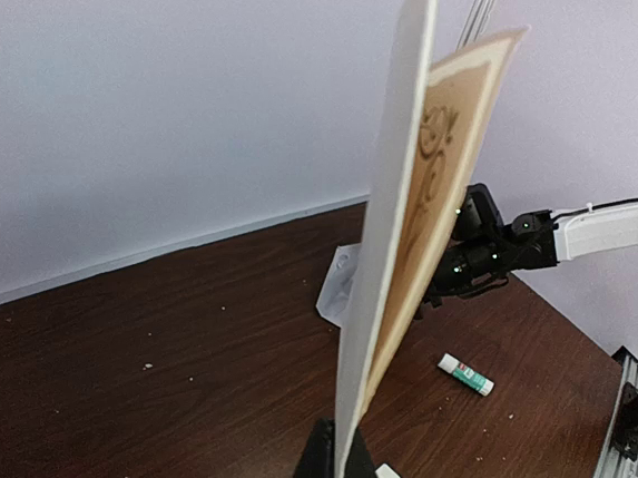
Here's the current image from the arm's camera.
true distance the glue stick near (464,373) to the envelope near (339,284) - 0.23 m
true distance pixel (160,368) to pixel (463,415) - 0.40 m
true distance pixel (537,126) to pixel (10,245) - 1.00 m
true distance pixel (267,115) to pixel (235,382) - 0.40 m
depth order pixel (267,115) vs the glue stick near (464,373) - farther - pixel (267,115)
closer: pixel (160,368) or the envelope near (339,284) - pixel (160,368)
